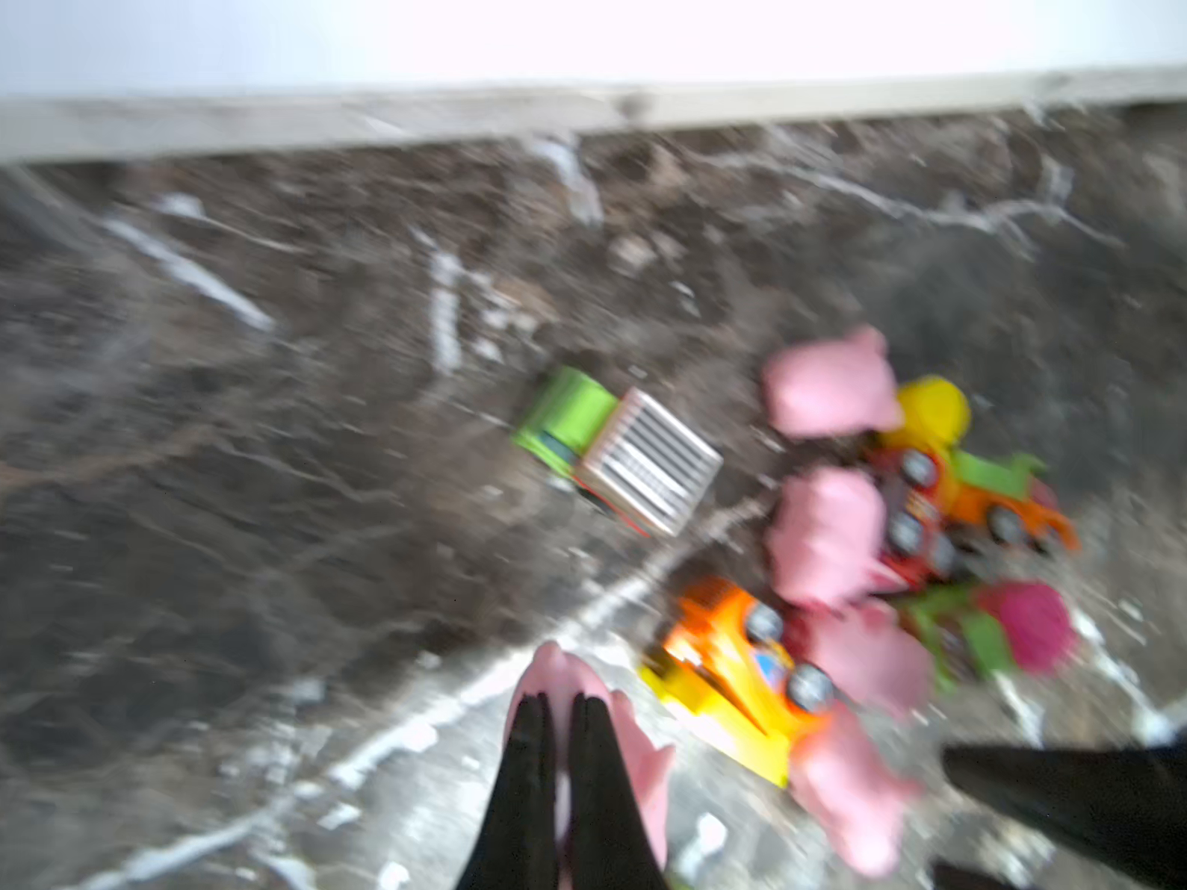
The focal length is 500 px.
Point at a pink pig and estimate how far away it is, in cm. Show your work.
Pixel: (827, 381)
Opposite edges: (768, 404), (893, 374)
Apparent size = √((893 - 768)² + (404 - 374)²) = 129 px
True size ≈ 4.4 cm
Distance from the camera = focal length × true size / apparent size = 500 × 4.4 / 129 = 17.1 cm
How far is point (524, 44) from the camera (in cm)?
11.1
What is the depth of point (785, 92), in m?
0.133
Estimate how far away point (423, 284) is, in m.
0.166
